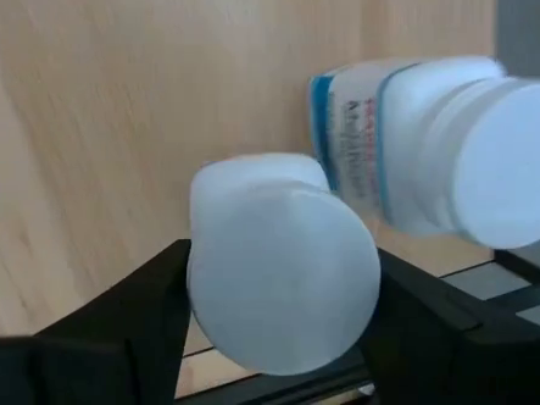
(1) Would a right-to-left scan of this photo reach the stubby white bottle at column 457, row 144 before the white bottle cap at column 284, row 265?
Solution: yes
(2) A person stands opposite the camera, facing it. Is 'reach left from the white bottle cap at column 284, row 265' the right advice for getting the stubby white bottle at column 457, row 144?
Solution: yes
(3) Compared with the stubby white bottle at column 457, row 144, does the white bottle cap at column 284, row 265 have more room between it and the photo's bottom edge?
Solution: no
